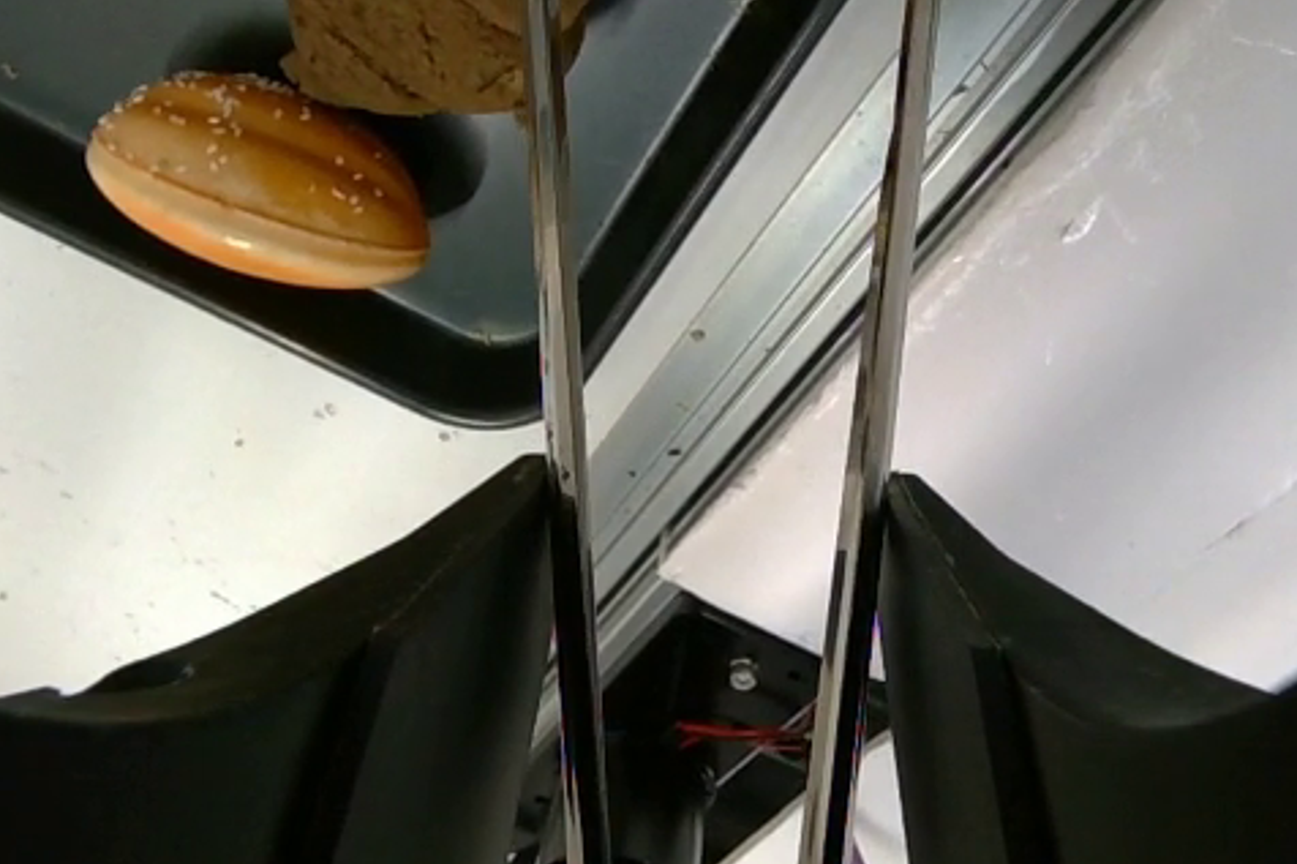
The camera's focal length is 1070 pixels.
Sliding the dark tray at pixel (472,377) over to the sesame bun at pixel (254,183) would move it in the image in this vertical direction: up.
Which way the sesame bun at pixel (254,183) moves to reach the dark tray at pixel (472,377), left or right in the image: right.
